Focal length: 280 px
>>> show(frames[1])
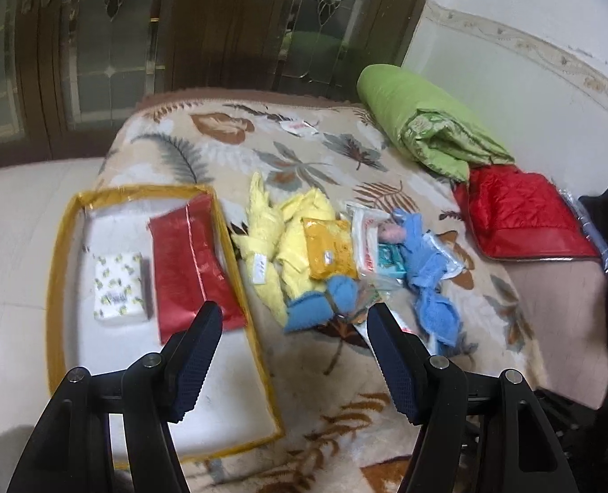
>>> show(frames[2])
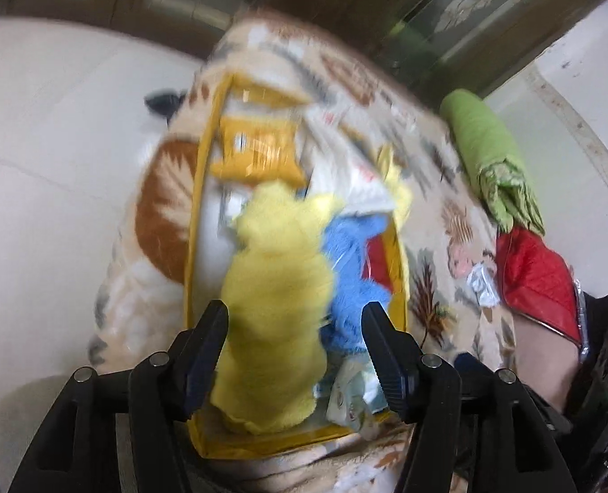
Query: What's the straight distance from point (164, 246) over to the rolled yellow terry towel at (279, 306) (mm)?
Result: About 113 mm apart.
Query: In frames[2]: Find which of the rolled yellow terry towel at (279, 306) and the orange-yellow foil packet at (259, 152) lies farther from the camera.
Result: The orange-yellow foil packet is further.
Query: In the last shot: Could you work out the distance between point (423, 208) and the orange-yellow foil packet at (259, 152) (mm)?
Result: I get 333 mm.
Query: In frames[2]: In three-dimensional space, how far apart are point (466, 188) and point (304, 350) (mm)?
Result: I'd say 668 mm.
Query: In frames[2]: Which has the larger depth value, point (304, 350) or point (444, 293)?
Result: Farther: point (444, 293)
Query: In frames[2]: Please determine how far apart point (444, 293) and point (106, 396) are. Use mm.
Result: About 408 mm.
